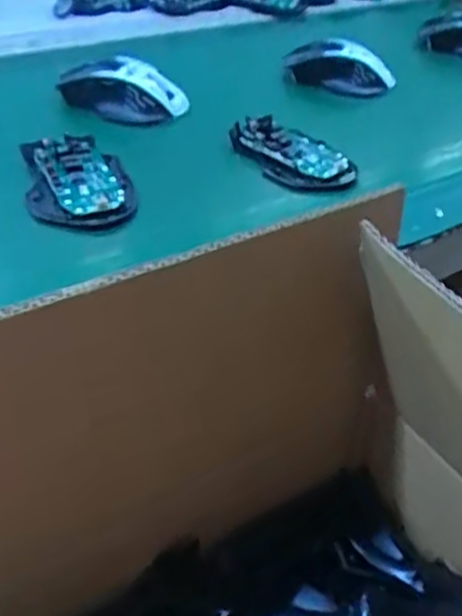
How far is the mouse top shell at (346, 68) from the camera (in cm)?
68.1
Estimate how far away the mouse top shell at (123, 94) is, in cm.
60.0
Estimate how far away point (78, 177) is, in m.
0.483
